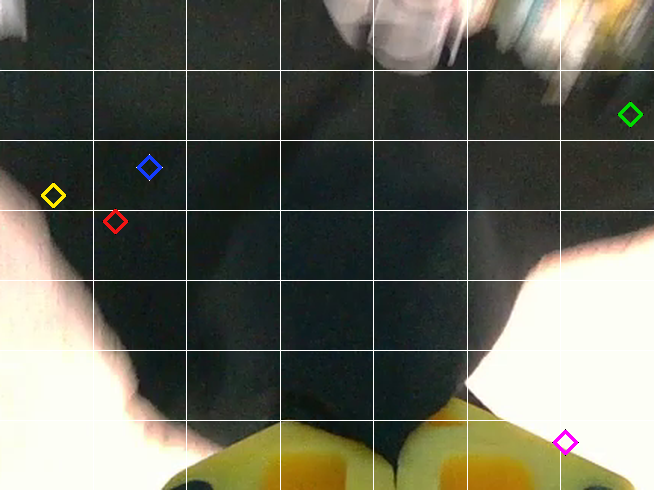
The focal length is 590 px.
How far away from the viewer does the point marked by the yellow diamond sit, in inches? 11.1 in
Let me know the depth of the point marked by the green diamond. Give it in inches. 12.4 in
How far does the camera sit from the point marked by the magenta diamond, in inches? 11.0 in
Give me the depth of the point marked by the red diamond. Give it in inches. 11.0 in
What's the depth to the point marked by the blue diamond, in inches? 11.1 in
